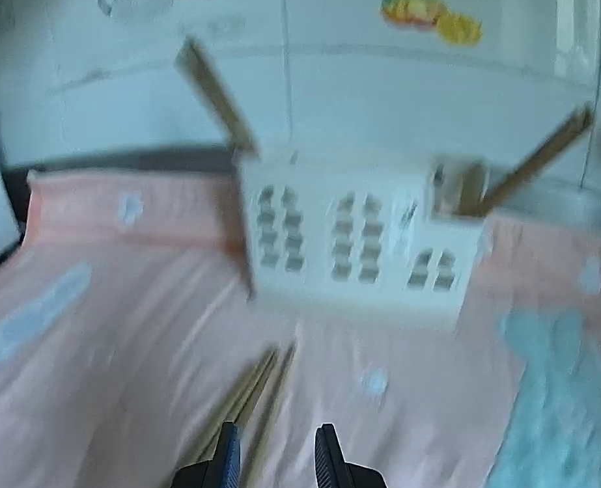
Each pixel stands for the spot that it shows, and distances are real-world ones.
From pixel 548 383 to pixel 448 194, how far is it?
179mm

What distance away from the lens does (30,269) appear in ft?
1.505

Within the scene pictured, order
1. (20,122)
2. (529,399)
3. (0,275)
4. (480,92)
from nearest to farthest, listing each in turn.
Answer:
(529,399) → (480,92) → (0,275) → (20,122)

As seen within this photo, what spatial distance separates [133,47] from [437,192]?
389 mm

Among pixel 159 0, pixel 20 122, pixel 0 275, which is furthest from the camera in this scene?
pixel 20 122

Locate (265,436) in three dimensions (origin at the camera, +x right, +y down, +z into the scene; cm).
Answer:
(-2.2, 12.4, 23.7)

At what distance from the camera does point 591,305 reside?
359 millimetres

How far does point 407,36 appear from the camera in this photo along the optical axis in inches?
14.10

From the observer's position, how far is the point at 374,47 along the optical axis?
37.3 cm

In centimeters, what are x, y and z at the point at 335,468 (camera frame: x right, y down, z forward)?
(0.9, 5.4, 8.7)

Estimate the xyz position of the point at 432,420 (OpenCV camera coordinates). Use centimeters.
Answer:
(9.5, 11.8, 24.8)

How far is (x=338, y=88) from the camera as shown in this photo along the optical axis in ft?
1.329

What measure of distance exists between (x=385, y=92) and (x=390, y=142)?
0.182 ft

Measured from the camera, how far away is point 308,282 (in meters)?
0.335

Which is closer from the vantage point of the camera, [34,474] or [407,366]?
[34,474]

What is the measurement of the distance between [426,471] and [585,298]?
300mm

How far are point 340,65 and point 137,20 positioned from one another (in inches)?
9.86

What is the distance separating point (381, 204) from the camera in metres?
0.285

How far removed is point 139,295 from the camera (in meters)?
0.387

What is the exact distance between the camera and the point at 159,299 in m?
0.378

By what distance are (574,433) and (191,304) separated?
355 millimetres

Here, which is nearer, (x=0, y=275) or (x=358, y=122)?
(x=358, y=122)

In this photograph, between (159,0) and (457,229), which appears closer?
(457,229)
